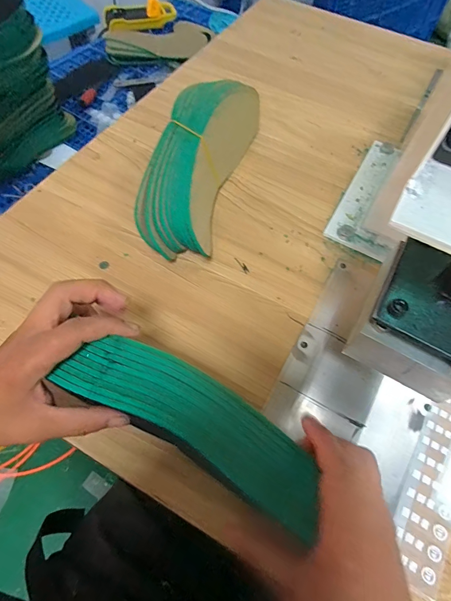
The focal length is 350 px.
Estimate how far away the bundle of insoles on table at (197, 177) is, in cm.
41.7
